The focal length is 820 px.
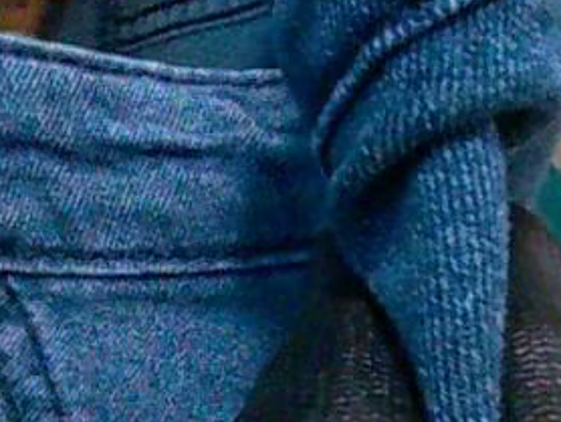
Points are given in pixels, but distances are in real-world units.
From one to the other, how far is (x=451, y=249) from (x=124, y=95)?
54mm

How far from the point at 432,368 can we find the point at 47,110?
2.31 inches

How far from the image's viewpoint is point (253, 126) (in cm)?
10.8

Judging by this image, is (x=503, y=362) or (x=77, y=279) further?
(x=77, y=279)

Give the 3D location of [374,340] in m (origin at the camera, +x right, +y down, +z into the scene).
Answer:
(0.008, 0.011, 0.068)

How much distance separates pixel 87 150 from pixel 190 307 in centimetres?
2.5

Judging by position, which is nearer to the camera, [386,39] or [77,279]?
[386,39]

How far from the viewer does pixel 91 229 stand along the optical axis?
4.15 inches

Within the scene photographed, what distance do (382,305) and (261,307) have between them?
1.81 inches

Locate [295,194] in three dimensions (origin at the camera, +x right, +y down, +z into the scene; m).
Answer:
(0.002, -0.002, 0.110)

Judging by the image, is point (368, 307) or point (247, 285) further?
point (247, 285)

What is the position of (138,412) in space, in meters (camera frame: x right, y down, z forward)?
(-0.018, 0.026, 0.108)

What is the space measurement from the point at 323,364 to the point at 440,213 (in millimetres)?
16

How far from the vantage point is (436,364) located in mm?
64

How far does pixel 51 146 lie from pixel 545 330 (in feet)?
0.207

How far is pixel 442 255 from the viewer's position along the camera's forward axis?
0.064m

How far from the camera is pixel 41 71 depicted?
3.88 inches

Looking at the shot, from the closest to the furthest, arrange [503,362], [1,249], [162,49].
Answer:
[503,362] → [1,249] → [162,49]

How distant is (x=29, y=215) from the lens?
0.103 meters

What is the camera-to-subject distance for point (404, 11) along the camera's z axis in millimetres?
69

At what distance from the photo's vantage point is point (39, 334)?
10.5 centimetres

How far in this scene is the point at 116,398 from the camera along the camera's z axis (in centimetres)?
10.8

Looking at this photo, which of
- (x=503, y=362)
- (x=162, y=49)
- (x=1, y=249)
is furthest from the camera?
(x=162, y=49)
